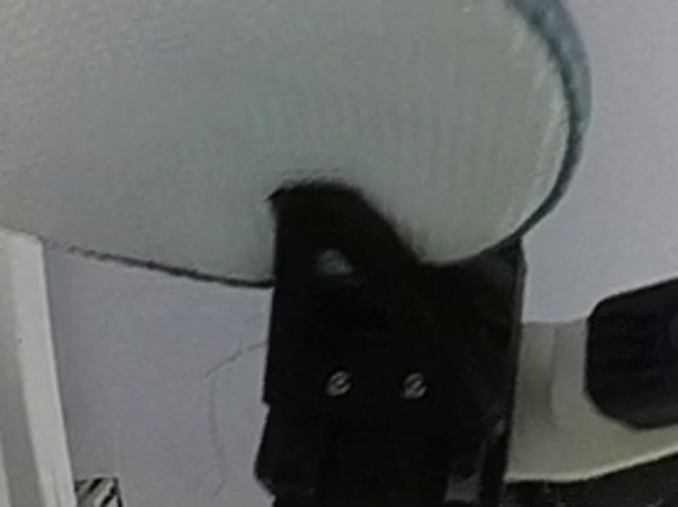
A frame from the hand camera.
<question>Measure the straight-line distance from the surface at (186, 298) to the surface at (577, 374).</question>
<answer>24.7 inches</answer>
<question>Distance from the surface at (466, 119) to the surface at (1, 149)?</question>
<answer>3.7 inches</answer>
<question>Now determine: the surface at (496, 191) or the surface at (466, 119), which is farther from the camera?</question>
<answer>the surface at (496, 191)</answer>
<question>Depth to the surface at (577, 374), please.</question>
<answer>8.9 inches</answer>
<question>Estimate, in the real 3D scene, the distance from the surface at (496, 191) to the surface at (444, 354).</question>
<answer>2.1 inches</answer>
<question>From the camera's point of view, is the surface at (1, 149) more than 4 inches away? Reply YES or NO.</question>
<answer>YES</answer>
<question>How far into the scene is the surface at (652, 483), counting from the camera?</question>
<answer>11.2 inches</answer>
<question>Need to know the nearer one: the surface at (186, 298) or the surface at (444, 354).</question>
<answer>the surface at (444, 354)</answer>
